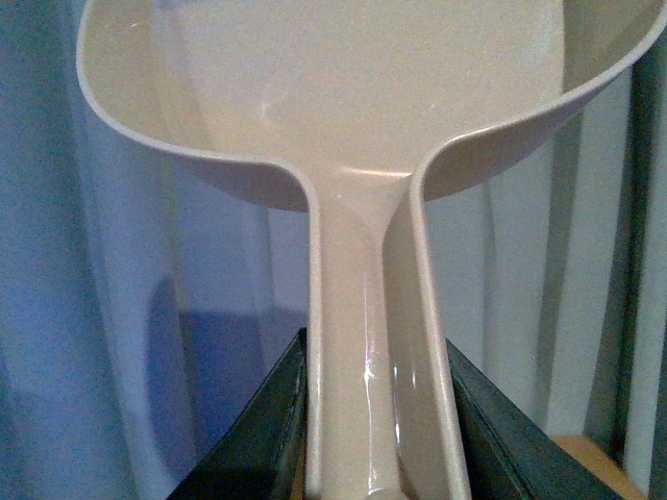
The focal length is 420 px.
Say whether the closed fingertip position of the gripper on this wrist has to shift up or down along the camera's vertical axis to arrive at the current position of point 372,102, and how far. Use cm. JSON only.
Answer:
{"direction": "up", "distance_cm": 8.6}

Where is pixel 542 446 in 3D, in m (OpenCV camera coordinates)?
(0.033, 0.030, 0.066)

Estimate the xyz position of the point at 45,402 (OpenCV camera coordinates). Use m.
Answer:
(-0.330, 0.168, 0.472)

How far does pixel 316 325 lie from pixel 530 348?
1.721 feet

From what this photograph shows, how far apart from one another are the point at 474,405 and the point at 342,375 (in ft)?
0.09

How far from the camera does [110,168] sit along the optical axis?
425 millimetres

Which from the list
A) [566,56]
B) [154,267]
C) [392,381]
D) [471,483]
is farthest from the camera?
[154,267]

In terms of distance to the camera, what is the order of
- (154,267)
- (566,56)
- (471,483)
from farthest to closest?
(154,267)
(566,56)
(471,483)

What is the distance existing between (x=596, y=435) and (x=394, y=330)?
623mm

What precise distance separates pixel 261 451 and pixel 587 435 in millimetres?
653

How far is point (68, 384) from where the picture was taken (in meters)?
0.47

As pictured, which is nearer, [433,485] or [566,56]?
[433,485]

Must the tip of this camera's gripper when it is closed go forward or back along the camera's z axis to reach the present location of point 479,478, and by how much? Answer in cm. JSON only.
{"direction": "back", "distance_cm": 3.2}

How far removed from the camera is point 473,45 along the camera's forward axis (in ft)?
0.57

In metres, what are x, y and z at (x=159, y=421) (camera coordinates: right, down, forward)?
(-0.204, 0.195, 0.487)

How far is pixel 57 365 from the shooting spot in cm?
46.8

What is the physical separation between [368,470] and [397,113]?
0.451 feet

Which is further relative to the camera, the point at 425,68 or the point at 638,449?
the point at 638,449

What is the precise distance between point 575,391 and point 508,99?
50.0cm

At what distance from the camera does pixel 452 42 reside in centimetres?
17.7

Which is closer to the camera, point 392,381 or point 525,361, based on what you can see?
point 392,381

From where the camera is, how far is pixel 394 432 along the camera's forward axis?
0.292 feet

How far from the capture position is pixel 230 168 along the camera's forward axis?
10.7 centimetres

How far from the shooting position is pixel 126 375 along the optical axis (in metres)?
0.47

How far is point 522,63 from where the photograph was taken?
6.71 inches

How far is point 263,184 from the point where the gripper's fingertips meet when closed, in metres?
0.05

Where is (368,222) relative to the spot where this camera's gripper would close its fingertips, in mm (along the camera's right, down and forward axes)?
(1, -31, 13)
